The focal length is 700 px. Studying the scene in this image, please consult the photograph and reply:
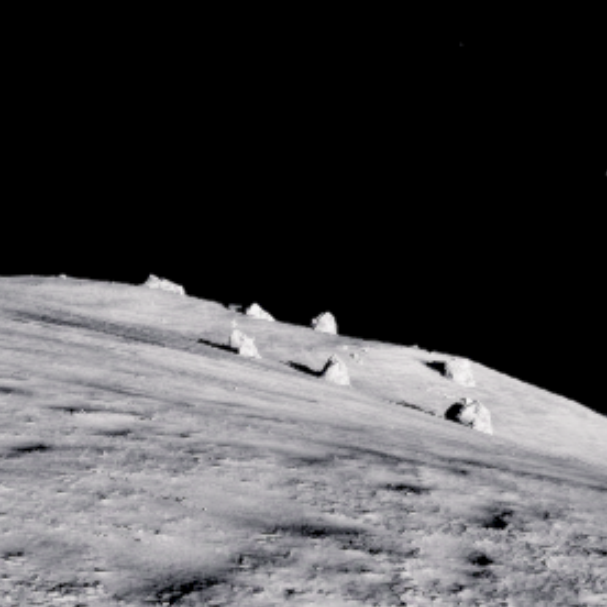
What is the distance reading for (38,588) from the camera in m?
3.61

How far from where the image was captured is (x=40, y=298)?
7356cm

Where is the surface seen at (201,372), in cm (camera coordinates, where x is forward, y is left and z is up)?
(1602, 238, -167)

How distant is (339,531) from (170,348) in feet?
52.7

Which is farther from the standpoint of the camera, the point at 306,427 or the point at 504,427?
the point at 504,427

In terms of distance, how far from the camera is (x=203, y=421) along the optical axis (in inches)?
364

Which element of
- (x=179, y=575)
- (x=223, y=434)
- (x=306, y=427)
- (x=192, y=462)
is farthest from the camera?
(x=306, y=427)

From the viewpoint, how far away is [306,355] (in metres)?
71.1

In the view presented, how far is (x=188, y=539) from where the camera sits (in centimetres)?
476

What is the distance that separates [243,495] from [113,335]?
15565 mm

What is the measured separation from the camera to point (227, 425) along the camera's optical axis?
9.27 metres

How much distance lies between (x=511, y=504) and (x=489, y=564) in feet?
8.22

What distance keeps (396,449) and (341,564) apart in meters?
5.80

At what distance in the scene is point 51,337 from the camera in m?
16.0

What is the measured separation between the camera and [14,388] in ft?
29.6

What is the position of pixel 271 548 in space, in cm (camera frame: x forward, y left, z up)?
(494, 24, -177)

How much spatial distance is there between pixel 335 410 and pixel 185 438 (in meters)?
7.58

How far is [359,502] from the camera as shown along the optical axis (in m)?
6.71

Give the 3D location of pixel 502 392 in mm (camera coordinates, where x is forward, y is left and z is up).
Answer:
(78262, -21687, -10202)

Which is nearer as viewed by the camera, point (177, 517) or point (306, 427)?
point (177, 517)

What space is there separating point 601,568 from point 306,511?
2.61 meters

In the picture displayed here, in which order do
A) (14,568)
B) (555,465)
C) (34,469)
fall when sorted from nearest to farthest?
(14,568), (34,469), (555,465)

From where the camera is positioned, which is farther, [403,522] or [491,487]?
[491,487]
